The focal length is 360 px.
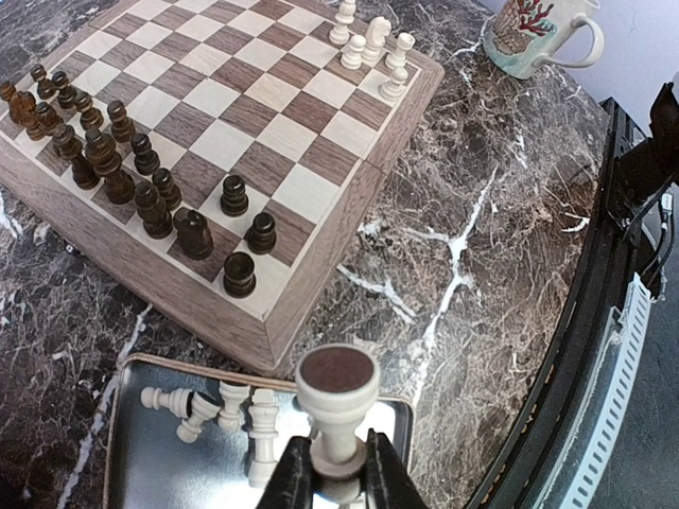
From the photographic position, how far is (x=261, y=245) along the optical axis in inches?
7.30

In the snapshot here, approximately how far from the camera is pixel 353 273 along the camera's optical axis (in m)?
0.230

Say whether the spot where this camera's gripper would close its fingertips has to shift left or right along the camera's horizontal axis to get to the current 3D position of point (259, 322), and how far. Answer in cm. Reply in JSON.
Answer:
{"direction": "left", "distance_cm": 3.9}

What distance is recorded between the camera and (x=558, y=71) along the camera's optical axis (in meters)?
0.415

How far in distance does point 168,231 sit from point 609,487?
40.3 cm

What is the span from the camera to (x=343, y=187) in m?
0.219

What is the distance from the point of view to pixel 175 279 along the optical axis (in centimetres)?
17.7

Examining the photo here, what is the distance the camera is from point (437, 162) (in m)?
0.280

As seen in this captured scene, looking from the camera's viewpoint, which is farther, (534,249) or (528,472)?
(534,249)

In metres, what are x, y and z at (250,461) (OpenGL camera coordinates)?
(-0.044, -0.112, -0.174)

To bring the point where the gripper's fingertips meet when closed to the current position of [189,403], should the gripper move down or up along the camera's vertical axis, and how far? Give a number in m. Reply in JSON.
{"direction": "down", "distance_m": 0.023}

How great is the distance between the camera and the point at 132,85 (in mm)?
211

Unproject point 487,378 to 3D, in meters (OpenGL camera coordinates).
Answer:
(0.108, -0.084, -0.226)

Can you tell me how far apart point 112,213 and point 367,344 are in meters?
0.168

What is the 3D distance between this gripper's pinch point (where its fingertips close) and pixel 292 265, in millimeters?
116

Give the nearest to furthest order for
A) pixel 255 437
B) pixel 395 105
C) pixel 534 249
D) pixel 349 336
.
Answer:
pixel 255 437 < pixel 349 336 < pixel 395 105 < pixel 534 249

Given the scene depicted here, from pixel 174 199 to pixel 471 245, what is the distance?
20.6cm

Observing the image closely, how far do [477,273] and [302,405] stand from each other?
21.8 centimetres

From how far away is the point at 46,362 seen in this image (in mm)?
164

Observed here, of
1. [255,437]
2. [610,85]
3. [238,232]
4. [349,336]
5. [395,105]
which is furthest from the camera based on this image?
[610,85]

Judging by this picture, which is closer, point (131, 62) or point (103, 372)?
point (103, 372)

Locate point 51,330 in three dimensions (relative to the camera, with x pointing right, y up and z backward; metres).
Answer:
(-0.167, -0.044, -0.171)

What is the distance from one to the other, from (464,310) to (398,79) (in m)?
0.180

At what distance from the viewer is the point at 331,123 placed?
0.234 m

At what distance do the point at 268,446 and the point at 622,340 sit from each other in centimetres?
32.7

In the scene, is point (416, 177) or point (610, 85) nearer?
point (416, 177)

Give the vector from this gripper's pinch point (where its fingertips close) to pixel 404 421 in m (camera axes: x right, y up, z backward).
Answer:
(0.042, -0.044, -0.106)
